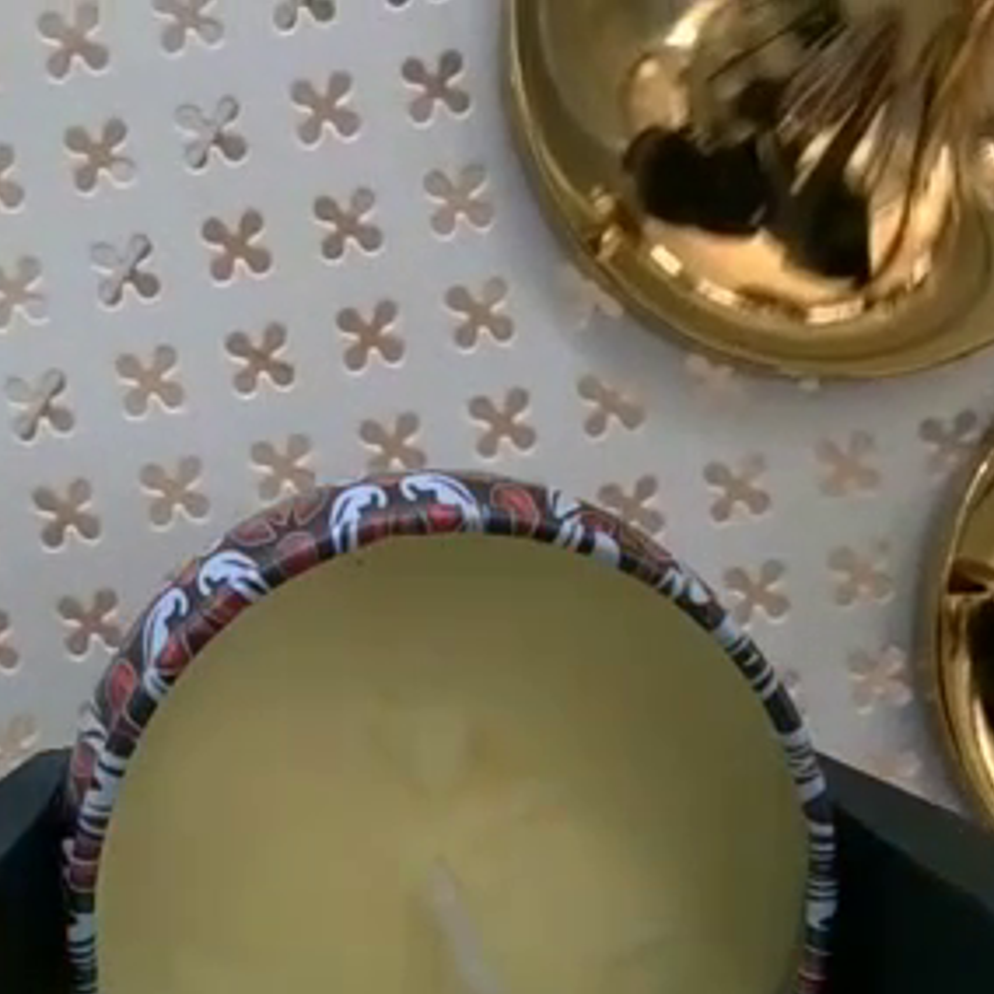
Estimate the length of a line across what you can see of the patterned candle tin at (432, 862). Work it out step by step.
True span ≈ 5.8 cm
Edge pixels: (68, 862), (831, 862)
Span in pixels = 831 - 68 = 763 px
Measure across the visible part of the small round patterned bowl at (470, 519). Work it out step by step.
True span ≈ 5.8 cm
Edge pixels: (67, 867), (830, 856)
Span in pixels = √((830 - 67)² + (867 - 856)²) = 763 px
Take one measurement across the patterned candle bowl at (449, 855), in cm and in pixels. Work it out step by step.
True span ≈ 5.8 cm
Edge pixels: (68, 861), (831, 861)
Span in pixels = 831 - 68 = 763 px
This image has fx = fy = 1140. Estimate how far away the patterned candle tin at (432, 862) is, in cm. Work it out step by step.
Distance from the camera = focal length × true span / span in pixels = 1140 × 5.8 / 763 = 8.7 cm
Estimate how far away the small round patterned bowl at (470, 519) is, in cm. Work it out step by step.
Distance from the camera = focal length × true span / span in pixels = 1140 × 5.8 / 763 = 8.7 cm
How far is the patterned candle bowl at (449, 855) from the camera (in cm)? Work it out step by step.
Distance from the camera = focal length × true span / span in pixels = 1140 × 5.8 / 763 = 8.7 cm
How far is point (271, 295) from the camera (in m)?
0.114
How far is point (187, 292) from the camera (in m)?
0.114
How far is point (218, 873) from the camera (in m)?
0.086
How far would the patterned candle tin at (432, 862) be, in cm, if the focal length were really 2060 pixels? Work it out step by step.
Distance from the camera = focal length × true span / span in pixels = 2060 × 5.8 / 763 = 15.7 cm
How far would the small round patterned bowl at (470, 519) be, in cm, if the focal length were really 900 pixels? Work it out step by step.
Distance from the camera = focal length × true span / span in pixels = 900 × 5.8 / 763 = 6.8 cm
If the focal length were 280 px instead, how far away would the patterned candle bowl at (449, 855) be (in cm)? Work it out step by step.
Distance from the camera = focal length × true span / span in pixels = 280 × 5.8 / 763 = 2.1 cm
